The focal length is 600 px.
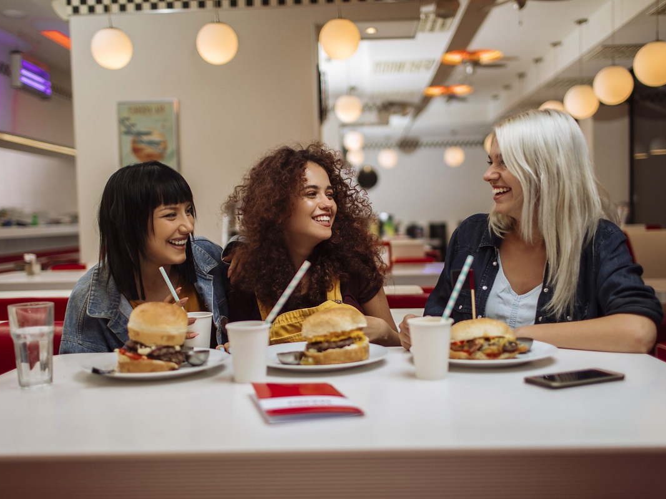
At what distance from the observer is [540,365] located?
51.6 inches

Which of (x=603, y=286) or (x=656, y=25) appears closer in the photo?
(x=603, y=286)

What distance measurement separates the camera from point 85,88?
574cm

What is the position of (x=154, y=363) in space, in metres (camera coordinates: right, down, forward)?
(-0.37, 0.24, 1.27)

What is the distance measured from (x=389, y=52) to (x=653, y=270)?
6038 mm

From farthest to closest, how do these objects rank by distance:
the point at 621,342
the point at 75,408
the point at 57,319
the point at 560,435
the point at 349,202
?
the point at 57,319 > the point at 349,202 > the point at 621,342 > the point at 75,408 > the point at 560,435

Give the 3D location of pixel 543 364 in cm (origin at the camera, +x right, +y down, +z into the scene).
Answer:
(46, 25, 132)

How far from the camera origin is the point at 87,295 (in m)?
1.75

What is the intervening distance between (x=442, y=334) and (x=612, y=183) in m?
9.91

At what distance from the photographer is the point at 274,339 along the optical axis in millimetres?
1820

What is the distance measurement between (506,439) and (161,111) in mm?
5406

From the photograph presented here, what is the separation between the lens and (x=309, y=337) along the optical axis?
1356 millimetres

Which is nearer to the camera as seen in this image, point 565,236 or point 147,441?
point 147,441

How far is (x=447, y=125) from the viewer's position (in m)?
15.2

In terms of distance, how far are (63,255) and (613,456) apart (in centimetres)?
1020

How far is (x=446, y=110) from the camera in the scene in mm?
14779

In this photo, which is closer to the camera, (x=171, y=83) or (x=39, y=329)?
(x=39, y=329)

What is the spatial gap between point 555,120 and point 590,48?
22.5 ft

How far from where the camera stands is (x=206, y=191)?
5.76m

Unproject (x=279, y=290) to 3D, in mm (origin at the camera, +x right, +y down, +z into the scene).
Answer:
(-176, 134, 1983)

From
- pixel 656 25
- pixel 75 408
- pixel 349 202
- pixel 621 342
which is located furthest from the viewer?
pixel 656 25

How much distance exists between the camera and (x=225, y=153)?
5734mm

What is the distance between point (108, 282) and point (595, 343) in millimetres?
1366
